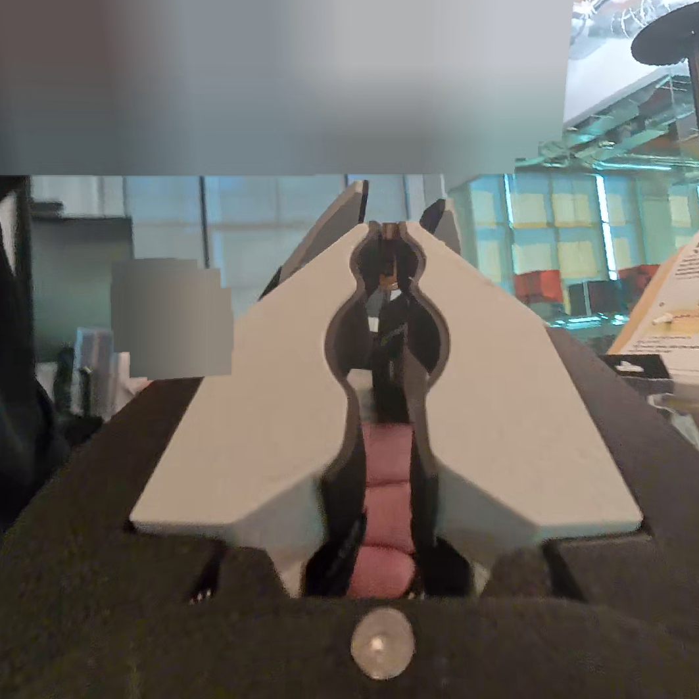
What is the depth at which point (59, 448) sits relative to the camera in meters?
0.382

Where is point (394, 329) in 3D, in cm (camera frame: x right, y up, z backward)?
(2.0, 1.1, -21.3)

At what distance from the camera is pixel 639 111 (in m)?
4.358

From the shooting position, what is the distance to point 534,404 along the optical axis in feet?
0.261

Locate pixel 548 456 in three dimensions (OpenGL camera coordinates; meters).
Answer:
(0.028, -0.013, -0.073)

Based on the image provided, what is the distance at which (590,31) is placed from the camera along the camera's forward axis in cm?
314.5

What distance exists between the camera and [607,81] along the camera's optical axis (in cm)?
338.2

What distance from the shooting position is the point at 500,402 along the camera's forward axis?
0.080m

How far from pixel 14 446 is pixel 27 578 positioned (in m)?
0.285

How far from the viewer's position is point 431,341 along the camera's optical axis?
0.328ft

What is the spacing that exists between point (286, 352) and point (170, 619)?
4.3 centimetres

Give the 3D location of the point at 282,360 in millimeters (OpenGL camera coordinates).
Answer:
(-10, 0, -89)

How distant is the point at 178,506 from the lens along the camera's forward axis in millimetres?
71

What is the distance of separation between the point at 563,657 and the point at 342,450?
0.113 feet

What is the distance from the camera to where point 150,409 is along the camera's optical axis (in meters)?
0.083
